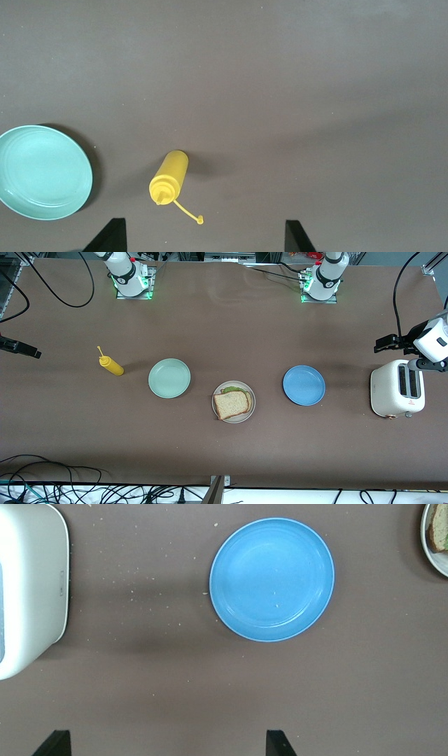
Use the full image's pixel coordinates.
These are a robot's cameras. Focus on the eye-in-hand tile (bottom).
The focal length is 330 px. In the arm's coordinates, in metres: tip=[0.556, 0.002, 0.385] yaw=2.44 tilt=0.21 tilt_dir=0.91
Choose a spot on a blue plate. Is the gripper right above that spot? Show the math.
Blue plate: pixel (272, 578)
Going straight down, the gripper lands at: (181, 578)
Gap right in the image ≈ 0.147 m
Gap up in the image ≈ -0.002 m
Image right, in the arm's axes = (cos(yaw), sin(yaw)) = (cos(2.44), sin(2.44)) = (-0.764, 0.645)
Image up, in the arm's axes = (-sin(yaw), cos(yaw)) = (-0.645, -0.764)
Move = gap right * image right + gap up * image up = 0.147 * (-0.764, 0.645) + (-0.002) * (-0.645, -0.764) = (-0.111, 0.096) m
New position = tip + move = (0.556, 0.002) + (-0.111, 0.096) = (0.445, 0.098) m
Distance to move = sqrt((-0.111)^2 + 0.096^2) = 0.147 m
Lined up (within 0.02 m)? 0.147 >= 0.02, so no
